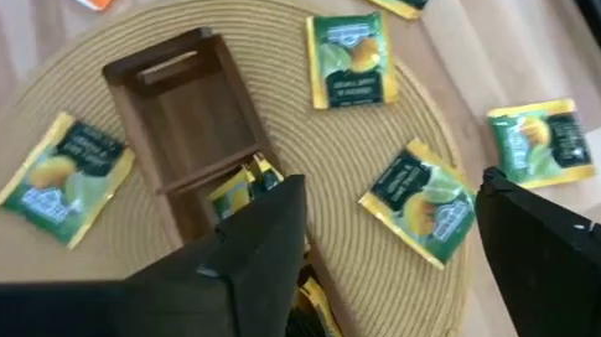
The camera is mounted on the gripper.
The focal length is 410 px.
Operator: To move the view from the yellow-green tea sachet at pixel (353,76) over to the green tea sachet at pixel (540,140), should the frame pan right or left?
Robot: right
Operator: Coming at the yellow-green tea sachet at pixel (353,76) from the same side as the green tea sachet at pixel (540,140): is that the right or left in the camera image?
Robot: right
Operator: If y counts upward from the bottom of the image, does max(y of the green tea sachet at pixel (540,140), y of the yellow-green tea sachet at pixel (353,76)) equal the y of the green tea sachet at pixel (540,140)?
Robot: no
